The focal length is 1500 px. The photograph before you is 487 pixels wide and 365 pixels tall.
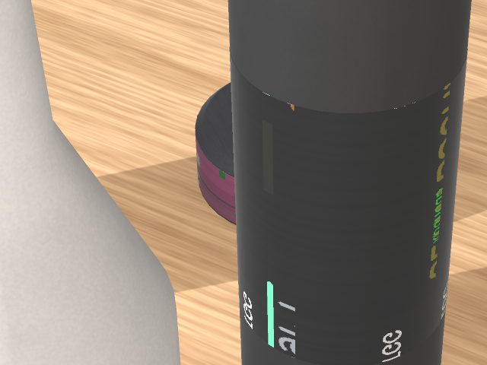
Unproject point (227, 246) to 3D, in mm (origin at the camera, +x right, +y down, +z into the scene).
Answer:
(-7, 27, 631)

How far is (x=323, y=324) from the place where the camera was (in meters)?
0.509

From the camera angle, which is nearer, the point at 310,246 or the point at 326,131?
the point at 326,131

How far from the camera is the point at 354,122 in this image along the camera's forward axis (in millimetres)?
453

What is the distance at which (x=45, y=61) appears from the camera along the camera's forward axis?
0.740m

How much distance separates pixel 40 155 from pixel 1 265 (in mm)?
23

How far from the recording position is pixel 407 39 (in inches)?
17.22

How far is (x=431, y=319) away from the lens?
526 millimetres

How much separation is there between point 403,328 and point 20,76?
0.262 m

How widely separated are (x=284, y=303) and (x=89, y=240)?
0.211m

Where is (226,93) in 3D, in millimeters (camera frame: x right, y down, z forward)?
(-8, -39, 656)

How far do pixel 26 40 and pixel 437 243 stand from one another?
0.823 feet

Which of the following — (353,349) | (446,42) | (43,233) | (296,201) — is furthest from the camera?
(353,349)

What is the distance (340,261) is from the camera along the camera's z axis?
1.605 feet

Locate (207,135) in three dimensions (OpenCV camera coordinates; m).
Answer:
(-0.015, -0.020, 0.633)

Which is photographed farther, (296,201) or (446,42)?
(296,201)

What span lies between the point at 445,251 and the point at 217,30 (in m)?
0.276

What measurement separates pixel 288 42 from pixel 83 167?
0.467ft

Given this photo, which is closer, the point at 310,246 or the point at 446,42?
the point at 446,42

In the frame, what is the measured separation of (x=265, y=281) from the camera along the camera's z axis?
51.1cm

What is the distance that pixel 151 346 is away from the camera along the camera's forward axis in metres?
0.321

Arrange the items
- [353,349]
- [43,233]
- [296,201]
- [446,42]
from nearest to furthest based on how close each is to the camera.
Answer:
1. [43,233]
2. [446,42]
3. [296,201]
4. [353,349]

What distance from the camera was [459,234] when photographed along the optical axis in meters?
0.633
